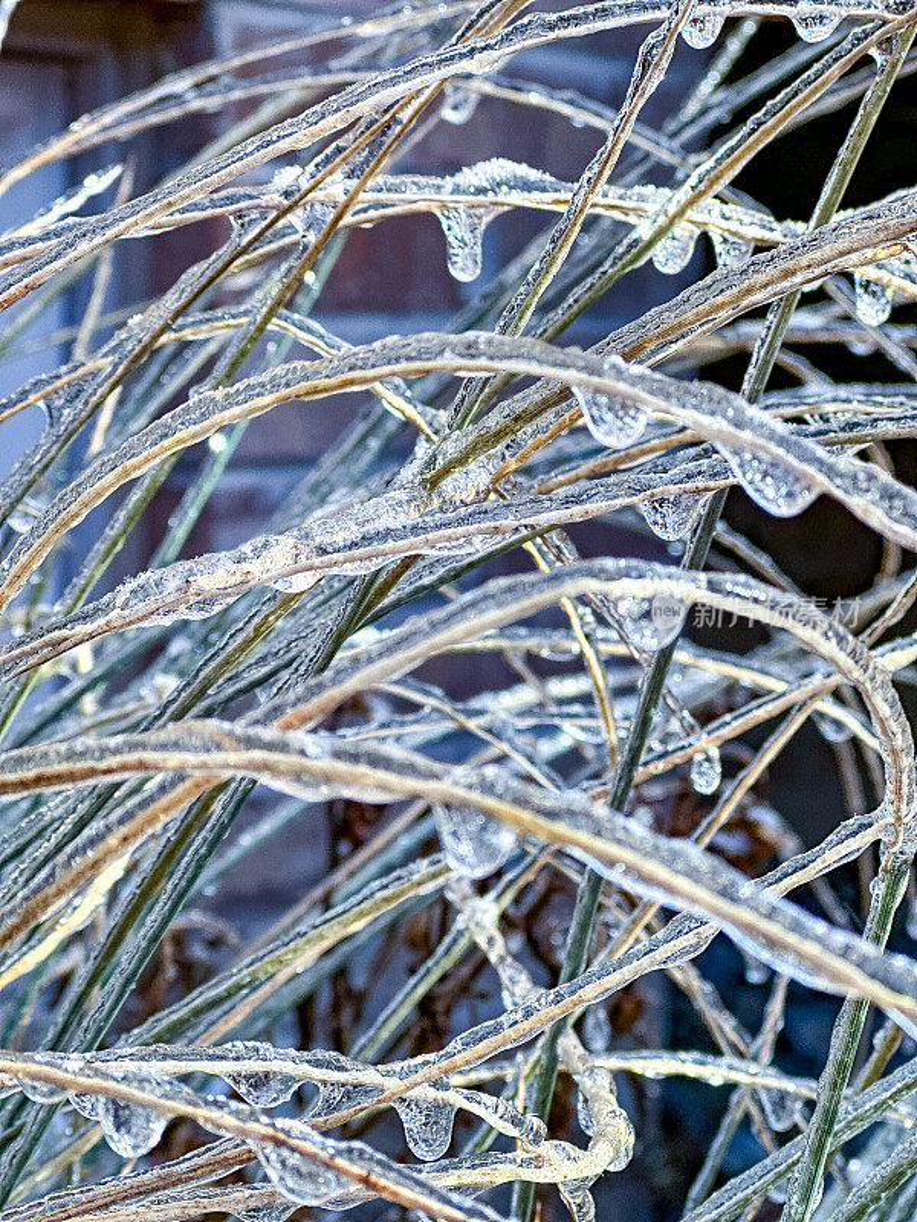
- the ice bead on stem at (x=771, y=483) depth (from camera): 18.5 cm
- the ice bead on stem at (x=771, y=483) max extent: 1.0 cm
